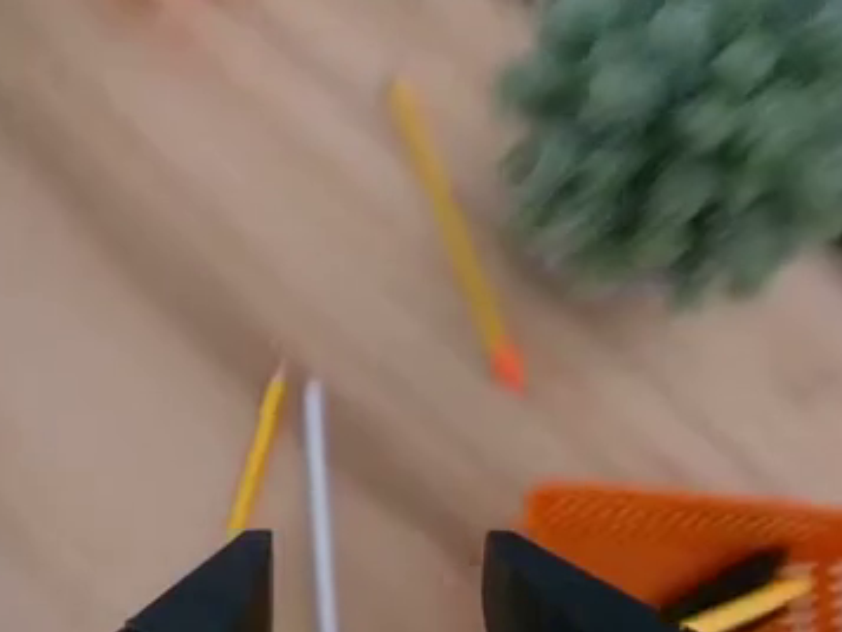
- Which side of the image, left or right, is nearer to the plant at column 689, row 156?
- right
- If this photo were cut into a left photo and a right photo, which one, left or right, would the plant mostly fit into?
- right
